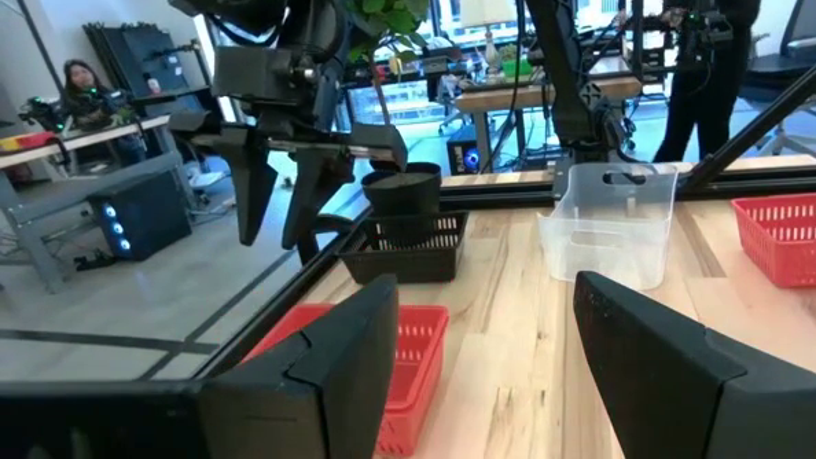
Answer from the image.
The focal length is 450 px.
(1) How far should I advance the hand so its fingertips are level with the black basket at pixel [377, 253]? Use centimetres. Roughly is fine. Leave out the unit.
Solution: 39
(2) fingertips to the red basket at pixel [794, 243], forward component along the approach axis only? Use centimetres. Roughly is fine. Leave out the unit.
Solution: 29
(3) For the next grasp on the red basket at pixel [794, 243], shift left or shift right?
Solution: right
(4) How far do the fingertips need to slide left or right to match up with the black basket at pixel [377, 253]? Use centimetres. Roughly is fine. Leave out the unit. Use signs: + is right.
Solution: -9
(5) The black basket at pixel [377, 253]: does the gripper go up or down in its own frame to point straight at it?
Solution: down
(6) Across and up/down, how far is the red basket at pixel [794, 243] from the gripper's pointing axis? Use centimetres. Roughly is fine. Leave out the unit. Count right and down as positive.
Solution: 32, 11
